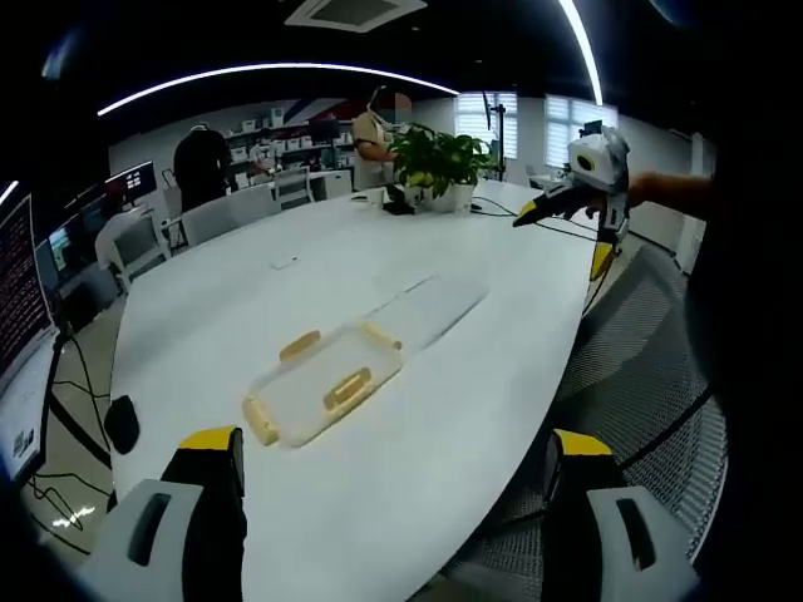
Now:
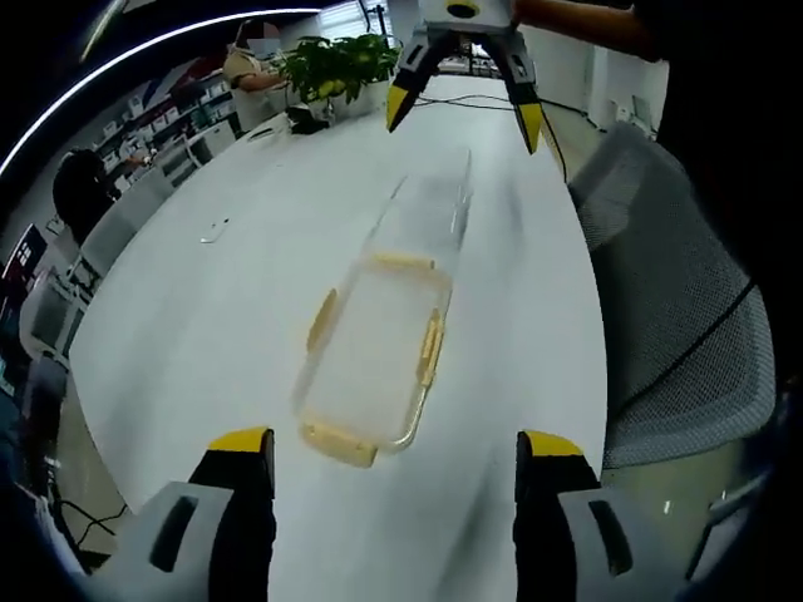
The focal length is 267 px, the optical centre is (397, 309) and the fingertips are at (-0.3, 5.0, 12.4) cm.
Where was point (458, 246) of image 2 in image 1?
[426, 346]
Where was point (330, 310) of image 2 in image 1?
[310, 345]
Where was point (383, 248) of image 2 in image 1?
[373, 324]
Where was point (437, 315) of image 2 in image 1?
[367, 374]
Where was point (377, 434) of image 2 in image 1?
[285, 428]
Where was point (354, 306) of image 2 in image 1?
[329, 352]
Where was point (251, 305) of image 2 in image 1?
[272, 320]
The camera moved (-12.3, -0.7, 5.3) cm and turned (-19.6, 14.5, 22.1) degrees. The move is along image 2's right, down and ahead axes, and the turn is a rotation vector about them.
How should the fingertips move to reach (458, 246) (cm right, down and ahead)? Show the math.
Same point in image 1: (426, 346)
Lens distortion: small
Without the rotation = (426, 346) rotated by (19.6, -14.5, -22.1) degrees = (353, 255)
Shift in x = 353 - 458 = -105 px
Pixels from centre = 353 - 397 = -44 px
Depth = (focal length × move right - pixels from centre × move ahead) / shift = (267 × (-12.3) - (-44) × 5.3) / (-105) = (-3284.1 - (-233.2)) / (-105) = -3050.9 / (-105) = 29.1 cm
Right of the camera ≈ 6.9 cm
Down from the camera ≈ -7.2 cm
Offset = (right, down, depth) - fingertips = (6.9, -7.2, 29.1) - (-0.3, 5.0, 12.4) = (7.2, -12.2, 16.7) cm
Between the fingers? no
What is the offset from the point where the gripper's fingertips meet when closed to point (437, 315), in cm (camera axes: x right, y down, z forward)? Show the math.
Same point in image 1: (367, 374)
Lens distortion: small
Without the rotation = (367, 374) rotated by (19.6, -14.5, -22.1) degrees = (308, 304)
Shift in x = 308 - 437 = -129 px
Pixels from centre = 308 - 397 = -89 px
Depth = (focal length × move right - pixels from centre × move ahead) / shift = (267 × (-12.3) - (-89) × 5.3) / (-129) = (-3284.1 - (-471.7)) / (-129) = -2812.4 / (-129) = 21.8 cm
Right of the camera = (x - centre x) × depth / focal length = (437 - 397) × 21.8 / 267 = 3.3 cm
Down from the camera = (y - centre y) × depth / focal length = (315 - 309) × 21.8 / 267 = 0.5 cm
Offset = (right, down, depth) - fingertips = (3.3, 0.5, 21.8) - (-0.3, 5.0, 12.4) = (3.6, -4.5, 9.4) cm
Between the fingers? no
